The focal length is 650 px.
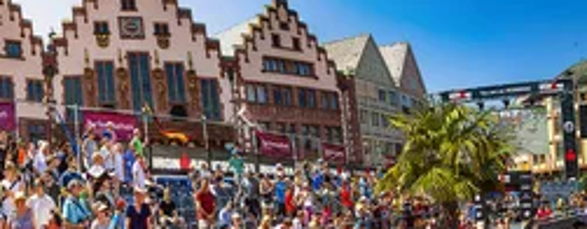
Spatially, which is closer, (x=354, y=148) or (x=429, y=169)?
(x=429, y=169)

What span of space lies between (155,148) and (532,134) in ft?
122

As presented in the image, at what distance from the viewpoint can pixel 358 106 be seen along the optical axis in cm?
5541

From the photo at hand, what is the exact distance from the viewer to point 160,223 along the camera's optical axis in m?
14.7

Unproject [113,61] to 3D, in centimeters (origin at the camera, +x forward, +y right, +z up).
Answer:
(4012, -1133, 334)

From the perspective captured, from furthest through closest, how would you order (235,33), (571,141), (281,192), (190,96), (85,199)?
(235,33) → (190,96) → (571,141) → (281,192) → (85,199)

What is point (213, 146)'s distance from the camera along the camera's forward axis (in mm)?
41920

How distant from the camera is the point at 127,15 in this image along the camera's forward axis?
134 feet

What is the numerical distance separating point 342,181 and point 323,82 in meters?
25.6

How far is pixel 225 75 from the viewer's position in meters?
44.4

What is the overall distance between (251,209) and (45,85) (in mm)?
23516

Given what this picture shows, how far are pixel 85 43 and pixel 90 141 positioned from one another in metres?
21.7

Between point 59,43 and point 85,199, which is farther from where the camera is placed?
point 59,43

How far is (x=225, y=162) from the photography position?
31.0 metres

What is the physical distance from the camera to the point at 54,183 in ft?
51.0

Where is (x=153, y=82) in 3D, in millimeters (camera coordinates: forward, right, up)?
(40937, -8964, 2032)

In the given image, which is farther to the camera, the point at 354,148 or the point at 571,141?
the point at 354,148

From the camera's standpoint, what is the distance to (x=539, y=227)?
21508 millimetres

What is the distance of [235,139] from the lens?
42.0m

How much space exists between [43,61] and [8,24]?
305 cm

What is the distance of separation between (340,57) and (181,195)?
38.3m

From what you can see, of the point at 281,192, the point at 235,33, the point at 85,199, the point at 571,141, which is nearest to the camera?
the point at 85,199

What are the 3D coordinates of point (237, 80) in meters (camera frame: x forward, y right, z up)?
(44.73, -3.94, 2.29)
